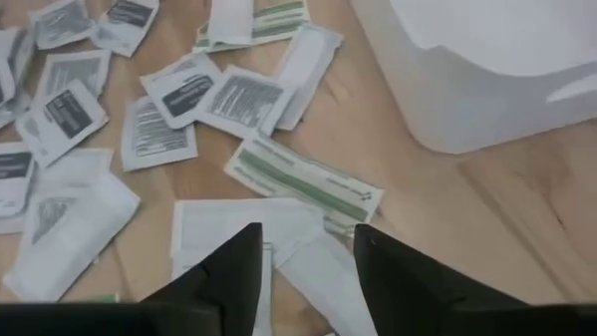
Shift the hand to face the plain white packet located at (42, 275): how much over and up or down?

left 15.2 centimeters, down 6.3 centimeters

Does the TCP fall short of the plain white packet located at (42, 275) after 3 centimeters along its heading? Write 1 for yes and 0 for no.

1

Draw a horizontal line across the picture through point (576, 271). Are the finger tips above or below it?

above

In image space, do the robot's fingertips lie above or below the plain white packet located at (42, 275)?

above

